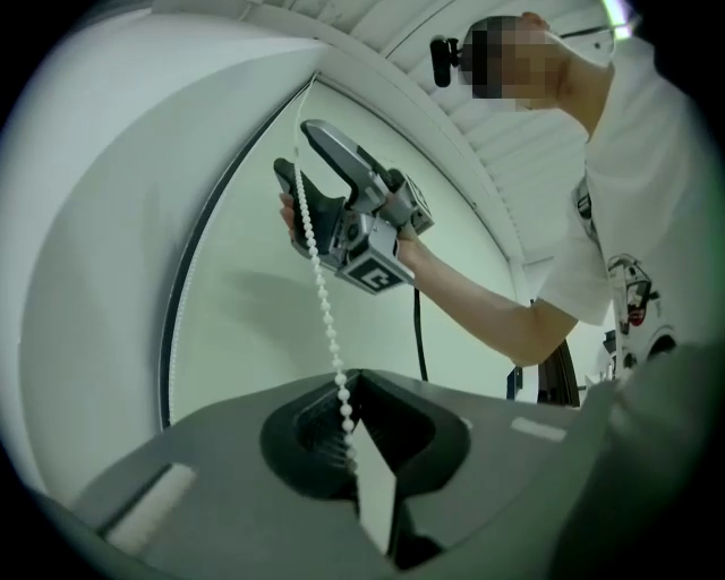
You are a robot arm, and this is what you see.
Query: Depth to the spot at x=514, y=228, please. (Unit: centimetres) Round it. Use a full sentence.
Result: The spot at x=514, y=228 lies at roughly 203 centimetres from the camera.
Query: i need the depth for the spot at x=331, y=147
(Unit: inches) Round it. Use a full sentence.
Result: The distance between the lens and the spot at x=331, y=147 is 5 inches.
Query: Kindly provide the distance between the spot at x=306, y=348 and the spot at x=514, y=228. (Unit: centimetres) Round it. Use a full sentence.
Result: The actual distance between the spot at x=306, y=348 and the spot at x=514, y=228 is close to 315 centimetres.
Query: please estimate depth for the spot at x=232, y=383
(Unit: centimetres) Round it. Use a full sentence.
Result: Relative to the camera, the spot at x=232, y=383 sits at a depth of 19 centimetres.
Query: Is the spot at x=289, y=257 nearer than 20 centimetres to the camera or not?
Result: Nope
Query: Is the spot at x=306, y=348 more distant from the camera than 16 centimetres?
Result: Yep
